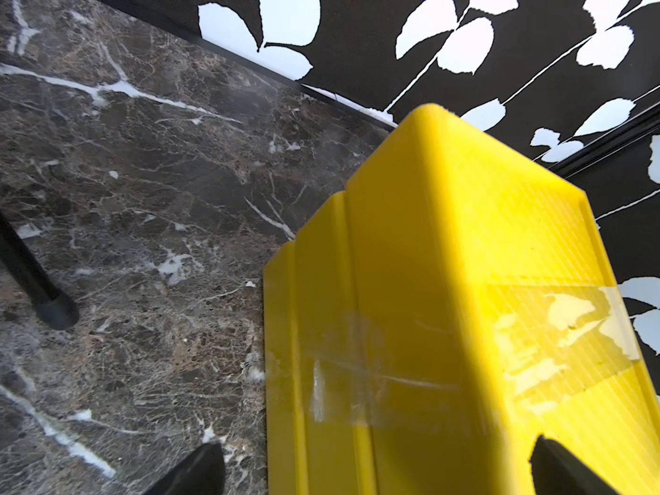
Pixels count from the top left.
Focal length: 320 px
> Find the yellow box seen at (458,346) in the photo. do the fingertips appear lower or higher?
Lower.
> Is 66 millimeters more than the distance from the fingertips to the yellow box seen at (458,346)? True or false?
True.
